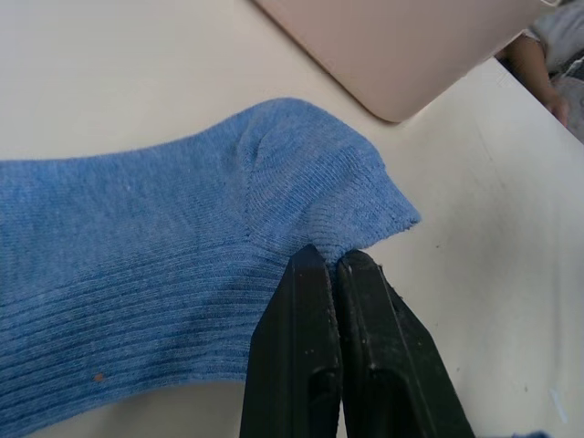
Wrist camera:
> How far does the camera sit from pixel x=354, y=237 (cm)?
It's about 9.4 cm away.
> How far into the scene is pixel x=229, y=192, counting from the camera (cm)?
Around 12.4 cm.
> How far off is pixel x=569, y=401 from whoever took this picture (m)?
The depth is 0.206 m.
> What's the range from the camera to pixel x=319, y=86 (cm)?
Around 23.4 cm.
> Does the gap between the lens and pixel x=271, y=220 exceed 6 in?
Nope.
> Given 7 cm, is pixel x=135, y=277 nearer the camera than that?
Nope.
